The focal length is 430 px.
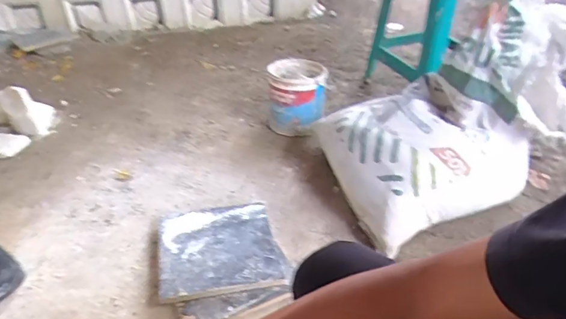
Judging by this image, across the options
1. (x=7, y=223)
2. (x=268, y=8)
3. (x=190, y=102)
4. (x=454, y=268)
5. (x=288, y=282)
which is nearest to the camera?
(x=454, y=268)

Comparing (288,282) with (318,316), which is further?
(288,282)

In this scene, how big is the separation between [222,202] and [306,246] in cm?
24.7

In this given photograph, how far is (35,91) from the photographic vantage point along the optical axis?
1.550 m

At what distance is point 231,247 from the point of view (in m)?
0.931

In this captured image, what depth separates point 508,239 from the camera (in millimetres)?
311

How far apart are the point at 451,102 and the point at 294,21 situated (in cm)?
129.8

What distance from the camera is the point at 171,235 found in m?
0.948

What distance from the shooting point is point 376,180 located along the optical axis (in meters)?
0.961

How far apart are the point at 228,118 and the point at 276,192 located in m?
0.386

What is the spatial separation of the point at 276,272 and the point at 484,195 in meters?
0.522

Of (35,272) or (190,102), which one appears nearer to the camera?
(35,272)

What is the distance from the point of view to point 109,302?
847 millimetres

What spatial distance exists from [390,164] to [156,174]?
614mm

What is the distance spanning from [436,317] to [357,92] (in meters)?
1.430

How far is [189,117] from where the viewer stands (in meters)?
1.406

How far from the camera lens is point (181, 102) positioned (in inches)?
59.45

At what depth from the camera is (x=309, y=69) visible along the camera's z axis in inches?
54.11

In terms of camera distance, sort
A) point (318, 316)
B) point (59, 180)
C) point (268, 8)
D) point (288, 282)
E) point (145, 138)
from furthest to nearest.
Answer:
point (268, 8) > point (145, 138) > point (59, 180) > point (288, 282) > point (318, 316)

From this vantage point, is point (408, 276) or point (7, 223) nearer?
point (408, 276)

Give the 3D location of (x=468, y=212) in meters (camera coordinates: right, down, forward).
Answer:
(0.435, 0.123, 1.018)

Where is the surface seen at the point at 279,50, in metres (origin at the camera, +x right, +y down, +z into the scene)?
(-0.014, -0.469, 1.865)

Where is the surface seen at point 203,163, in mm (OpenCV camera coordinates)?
(-225, 11, 1227)
